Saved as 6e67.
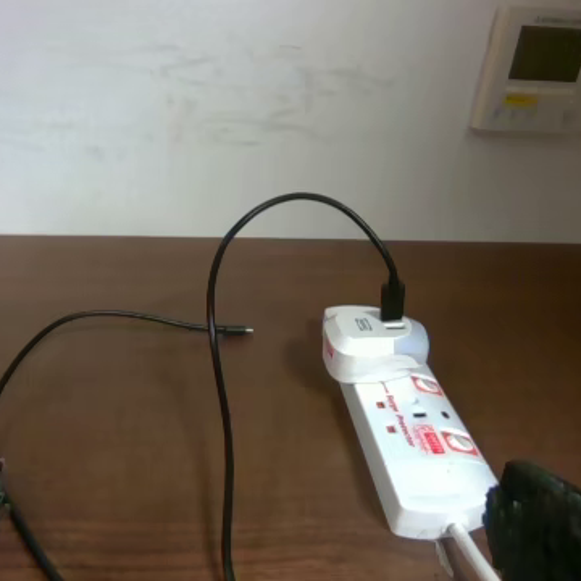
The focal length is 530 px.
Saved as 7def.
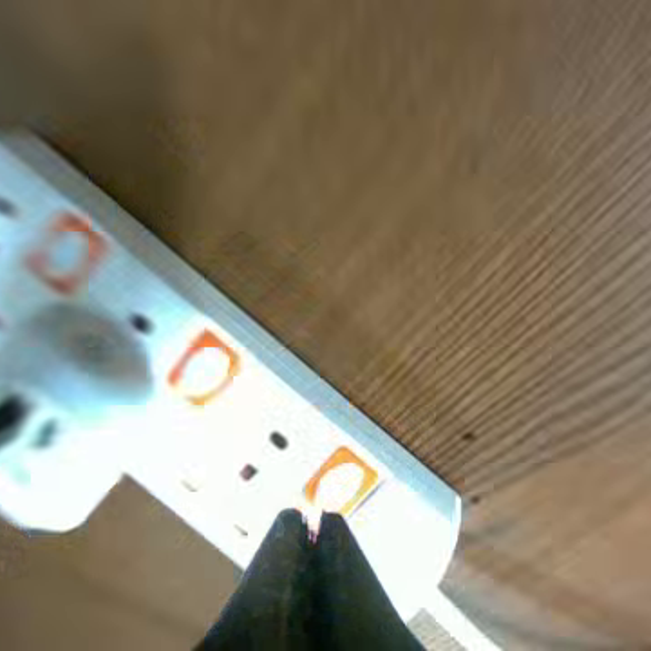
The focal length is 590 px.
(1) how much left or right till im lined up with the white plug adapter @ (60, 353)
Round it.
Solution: 7 centimeters to the left
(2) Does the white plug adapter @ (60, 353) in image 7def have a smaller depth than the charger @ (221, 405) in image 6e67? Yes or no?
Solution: yes
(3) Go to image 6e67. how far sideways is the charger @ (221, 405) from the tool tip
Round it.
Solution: 2 centimeters to the left
